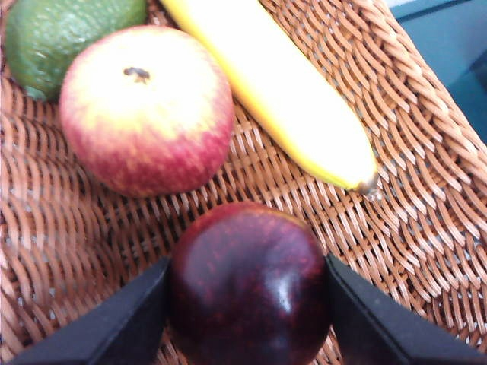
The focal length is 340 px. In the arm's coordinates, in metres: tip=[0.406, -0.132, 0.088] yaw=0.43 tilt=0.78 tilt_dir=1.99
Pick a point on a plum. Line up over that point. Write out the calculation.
Plum: pixel (250, 284)
Where the gripper would land: (251, 266)
Error right in the picture ≈ -0.001 m
Error up in the picture ≈ -0.010 m
Picture right, in the arm's axes = (cos(yaw), sin(yaw)) = (cos(0.43), sin(0.43)) = (0.909, 0.417)
Picture up, in the arm's axes = (-sin(yaw), cos(yaw)) = (-0.417, 0.909)
Move = error right × picture right + error up × picture up = -0.001 × (0.909, 0.417) + (-0.010) × (-0.417, 0.909) = (0.003, -0.010) m
Goal = tip + move = (0.406, -0.132) + (0.003, -0.010) = (0.409, -0.142) m
Length of the move = √(0.003² + (-0.010)²) = 0.010 m
Lined up already (within 0.02 m)? 0.010 < 0.02, so yes
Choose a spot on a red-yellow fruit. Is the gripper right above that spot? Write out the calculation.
Red-yellow fruit: pixel (145, 106)
Where the gripper would land: (251, 266)
Error right in the picture ≈ -0.038 m
Error up in the picture ≈ 0.053 m
Picture right, in the arm's axes = (cos(yaw), sin(yaw)) = (cos(0.43), sin(0.43)) = (0.909, 0.417)
Picture up, in the arm's axes = (-sin(yaw), cos(yaw)) = (-0.417, 0.909)
Move = error right × picture right + error up × picture up = -0.038 × (0.909, 0.417) + 0.053 × (-0.417, 0.909) = (-0.057, 0.032) m
Goal = tip + move = (0.406, -0.132) + (-0.057, 0.032) = (0.349, -0.100) m
Length of the move = √((-0.057)² + 0.032²) = 0.065 m
Lined up (within 0.02 m)? 0.065 ≥ 0.02, so no
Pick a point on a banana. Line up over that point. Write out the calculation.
Banana: pixel (281, 91)
Where the gripper would land: (251, 266)
Error right in the picture ≈ 0.014 m
Error up in the picture ≈ 0.079 m
Picture right, in the arm's axes = (cos(yaw), sin(yaw)) = (cos(0.43), sin(0.43)) = (0.909, 0.417)
Picture up, in the arm's axes = (-sin(yaw), cos(yaw)) = (-0.417, 0.909)
Move = error right × picture right + error up × picture up = 0.014 × (0.909, 0.417) + 0.079 × (-0.417, 0.909) = (-0.020, 0.078) m
Goal = tip + move = (0.406, -0.132) + (-0.020, 0.078) = (0.386, -0.054) m
Length of the move = √((-0.020)² + 0.078²) = 0.081 m
Lined up already (within 0.02 m)? 0.081 ≥ 0.02, so no
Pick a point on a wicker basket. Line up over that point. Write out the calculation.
Wicker basket: pixel (426, 152)
Where the gripper would land: (251, 266)
Error right in the picture ≈ 0.077 m
Error up in the picture ≈ 0.050 m
Picture right, in the arm's axes = (cos(yaw), sin(yaw)) = (cos(0.43), sin(0.43)) = (0.909, 0.417)
Picture up, in the arm's axes = (-sin(yaw), cos(yaw)) = (-0.417, 0.909)
Move = error right × picture right + error up × picture up = 0.077 × (0.909, 0.417) + 0.050 × (-0.417, 0.909) = (0.049, 0.078) m
Goal = tip + move = (0.406, -0.132) + (0.049, 0.078) = (0.455, -0.054) m
Length of the move = √(0.049² + 0.078²) = 0.092 m
Lined up already (within 0.02 m)? 0.092 ≥ 0.02, so no
